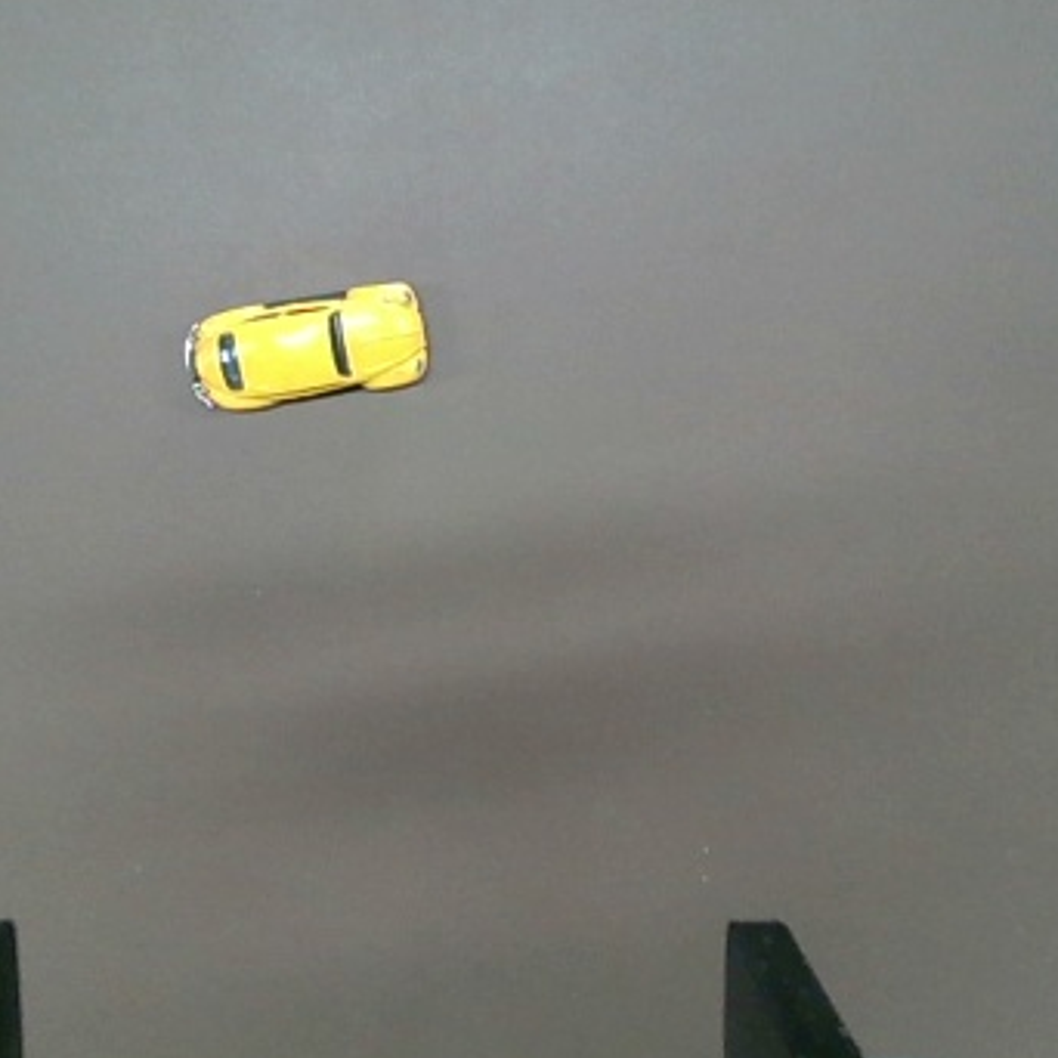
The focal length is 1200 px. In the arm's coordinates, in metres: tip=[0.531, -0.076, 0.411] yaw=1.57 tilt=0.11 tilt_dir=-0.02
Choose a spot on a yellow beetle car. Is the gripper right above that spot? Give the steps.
Yellow beetle car: pixel (279, 351)
Going straight down, the gripper lands at: (431, 443)
Error right in the picture ≈ -0.066 m
Error up in the picture ≈ 0.048 m
Picture right, in the arm's axes = (cos(yaw), sin(yaw)) = (cos(1.57), sin(1.57)) = (0.001, 1.000)
Picture up, in the arm's axes = (-sin(yaw), cos(yaw)) = (-1.000, 0.001)
Move = error right × picture right + error up × picture up = -0.066 × (0.001, 1.000) + 0.048 × (-1.000, 0.001) = (-0.048, -0.066) m
Target = tip + move = (0.531, -0.076) + (-0.048, -0.066) = (0.483, -0.142) m
Distance to move = √((-0.048)² + (-0.066)²) = 0.082 m
Lined up (within 0.02 m)? 0.082 ≥ 0.02, so no
